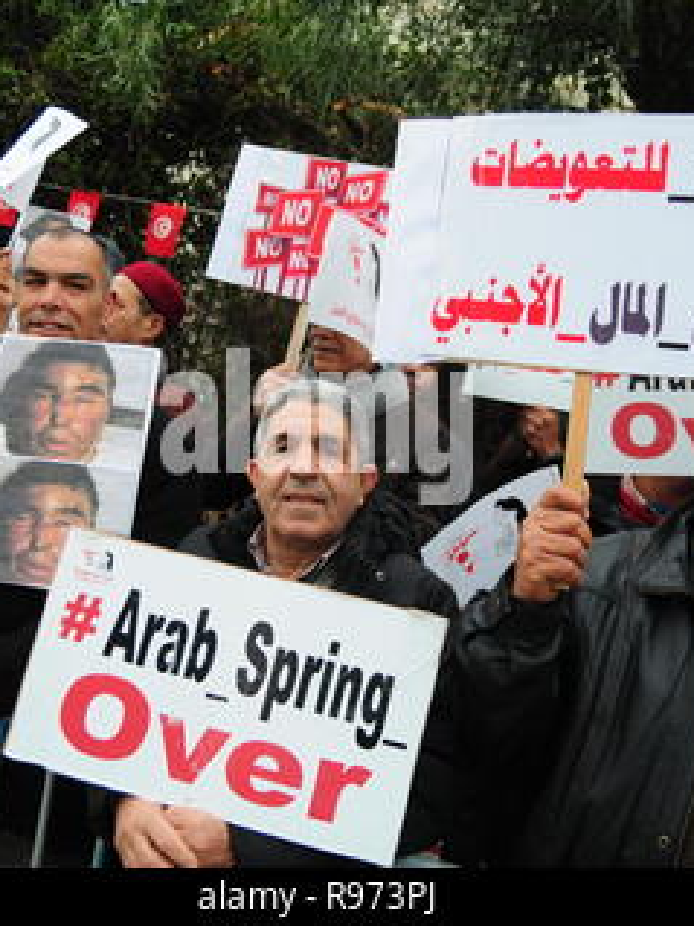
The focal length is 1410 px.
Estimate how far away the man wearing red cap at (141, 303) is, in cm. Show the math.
Edges: (145, 260), (145, 346)
True span ≈ 29.3 cm
Span in pixels = 346 − 260 = 86 px
Distance from the camera = focal length × true span ÷ span in pixels = 1410 × 29.3 ÷ 86 = 480.4 cm
